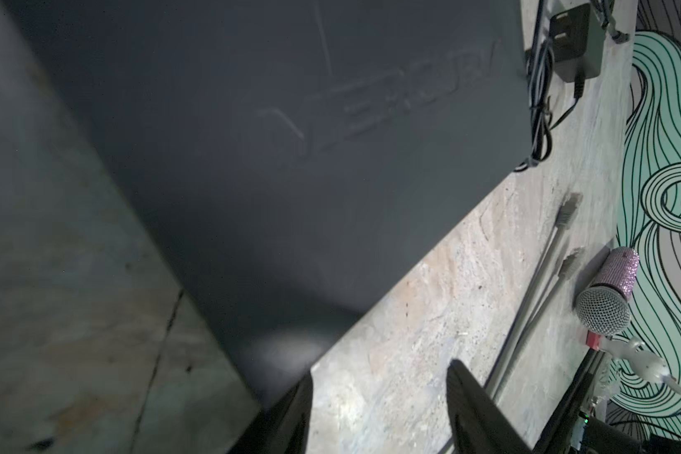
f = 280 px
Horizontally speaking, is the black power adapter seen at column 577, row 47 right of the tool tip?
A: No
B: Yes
B
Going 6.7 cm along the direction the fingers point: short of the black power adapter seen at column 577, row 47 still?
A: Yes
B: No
A
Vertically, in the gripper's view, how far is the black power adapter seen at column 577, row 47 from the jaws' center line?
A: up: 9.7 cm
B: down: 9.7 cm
A
